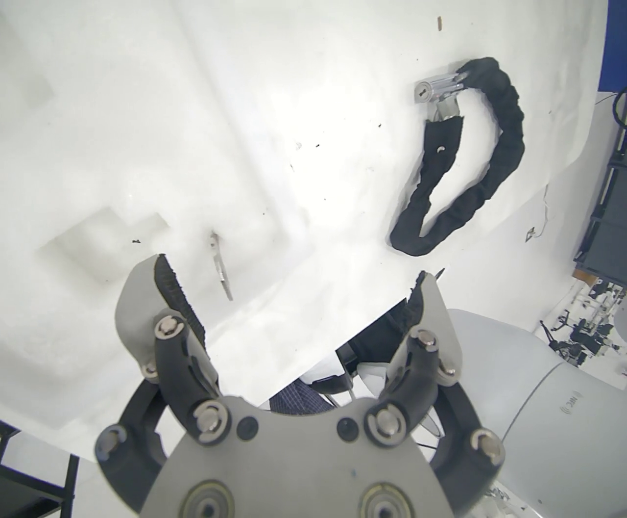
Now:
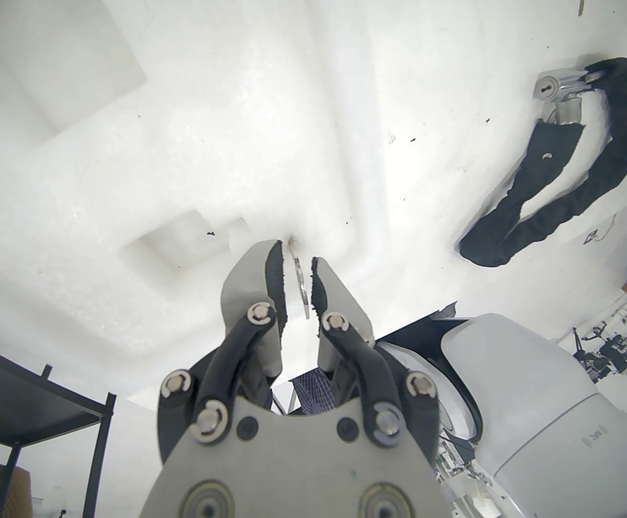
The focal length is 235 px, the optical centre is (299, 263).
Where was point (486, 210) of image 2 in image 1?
[403, 204]
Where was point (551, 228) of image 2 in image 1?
[468, 214]
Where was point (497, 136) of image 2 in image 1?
[393, 138]
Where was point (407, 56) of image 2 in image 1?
[294, 76]
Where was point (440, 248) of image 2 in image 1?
[373, 243]
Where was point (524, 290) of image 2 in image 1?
[484, 293]
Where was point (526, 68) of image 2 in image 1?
[402, 79]
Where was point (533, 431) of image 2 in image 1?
[513, 412]
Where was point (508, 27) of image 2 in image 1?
[377, 46]
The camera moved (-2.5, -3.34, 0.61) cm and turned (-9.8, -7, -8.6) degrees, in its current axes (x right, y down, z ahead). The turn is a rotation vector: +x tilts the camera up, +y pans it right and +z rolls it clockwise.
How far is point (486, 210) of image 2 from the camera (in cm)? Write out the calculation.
Match in image 1: (403, 204)
Lens distortion: too large to triangulate
Estimated depth ≈ 21.7 cm
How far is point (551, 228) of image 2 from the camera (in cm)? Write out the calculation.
Match in image 1: (468, 214)
Lens distortion: too large to triangulate
Estimated depth ≈ 24.1 cm
